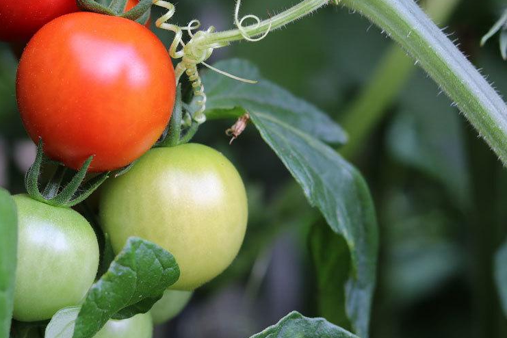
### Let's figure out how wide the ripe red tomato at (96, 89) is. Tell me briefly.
Just about 3.3 cm.

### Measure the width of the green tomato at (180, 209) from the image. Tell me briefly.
Just about 3.2 cm.

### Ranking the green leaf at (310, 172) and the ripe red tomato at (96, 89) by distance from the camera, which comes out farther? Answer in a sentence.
The green leaf is farther.

